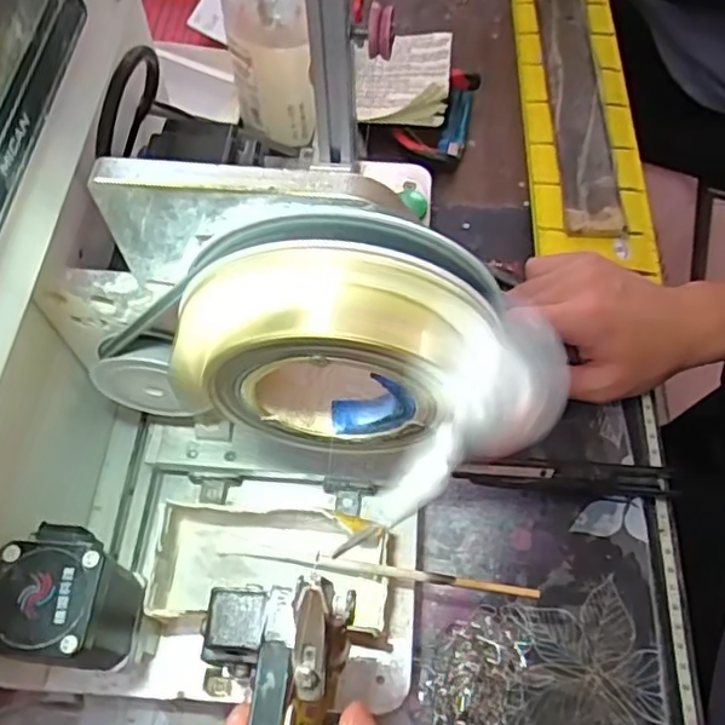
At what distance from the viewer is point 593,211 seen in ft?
1.529

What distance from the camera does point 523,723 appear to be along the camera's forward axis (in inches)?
12.92

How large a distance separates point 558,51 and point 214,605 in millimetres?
498

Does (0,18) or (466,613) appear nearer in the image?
(0,18)

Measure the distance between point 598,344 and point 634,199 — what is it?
0.500 ft

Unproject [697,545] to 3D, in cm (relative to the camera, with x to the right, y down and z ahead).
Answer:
(24.8, 13.5, 49.0)

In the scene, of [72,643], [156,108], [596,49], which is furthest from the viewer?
[596,49]

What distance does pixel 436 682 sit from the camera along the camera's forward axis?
0.337m

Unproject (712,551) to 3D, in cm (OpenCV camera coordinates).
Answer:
(25.8, 13.9, 48.7)

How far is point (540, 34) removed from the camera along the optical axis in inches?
21.95

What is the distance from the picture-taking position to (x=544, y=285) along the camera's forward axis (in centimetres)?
41.0

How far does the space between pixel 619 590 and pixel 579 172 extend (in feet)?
0.937

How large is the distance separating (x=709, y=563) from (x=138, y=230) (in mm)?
453

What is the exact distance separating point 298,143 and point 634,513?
32.7cm

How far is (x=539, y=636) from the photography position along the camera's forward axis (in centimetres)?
34.8

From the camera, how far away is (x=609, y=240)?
45.8 centimetres

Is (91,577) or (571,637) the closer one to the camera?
(91,577)

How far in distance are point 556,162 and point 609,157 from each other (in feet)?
0.130

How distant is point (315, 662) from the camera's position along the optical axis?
227 millimetres

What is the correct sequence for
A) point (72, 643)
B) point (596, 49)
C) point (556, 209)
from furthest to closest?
point (596, 49) → point (556, 209) → point (72, 643)

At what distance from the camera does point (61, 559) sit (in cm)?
26.3

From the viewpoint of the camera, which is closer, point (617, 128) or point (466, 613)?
point (466, 613)

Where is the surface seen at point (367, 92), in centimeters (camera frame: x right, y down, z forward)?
(0.4, -20.3, 51.9)
